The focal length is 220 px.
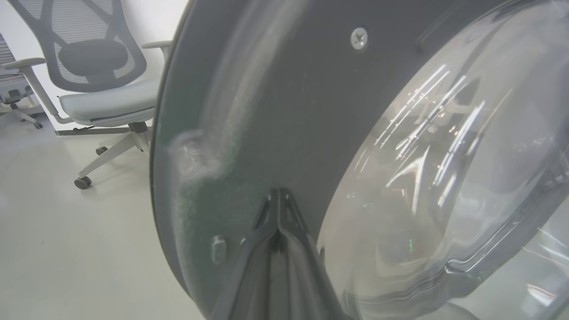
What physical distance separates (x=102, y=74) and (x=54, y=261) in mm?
790

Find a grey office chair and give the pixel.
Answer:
(98, 89)

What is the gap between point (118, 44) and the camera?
3.295ft

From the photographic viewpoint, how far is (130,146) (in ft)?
3.668

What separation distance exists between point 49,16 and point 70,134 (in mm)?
887

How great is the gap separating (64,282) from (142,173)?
20.93 inches

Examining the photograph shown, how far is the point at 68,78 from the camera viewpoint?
91.4cm

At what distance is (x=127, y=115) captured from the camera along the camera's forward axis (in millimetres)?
885

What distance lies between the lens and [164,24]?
3.464ft

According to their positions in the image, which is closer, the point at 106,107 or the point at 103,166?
the point at 106,107

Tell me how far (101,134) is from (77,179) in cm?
59.4

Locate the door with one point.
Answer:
[289, 111]

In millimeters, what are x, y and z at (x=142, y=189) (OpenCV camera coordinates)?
(-621, 150, 957)

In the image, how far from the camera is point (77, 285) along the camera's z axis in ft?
1.979

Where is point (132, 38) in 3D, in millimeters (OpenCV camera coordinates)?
(-736, -563, 1037)

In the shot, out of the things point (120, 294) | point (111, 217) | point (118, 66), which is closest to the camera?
point (120, 294)

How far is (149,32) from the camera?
1.061m

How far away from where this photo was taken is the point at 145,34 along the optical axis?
3.477ft

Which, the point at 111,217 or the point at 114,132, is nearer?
the point at 111,217
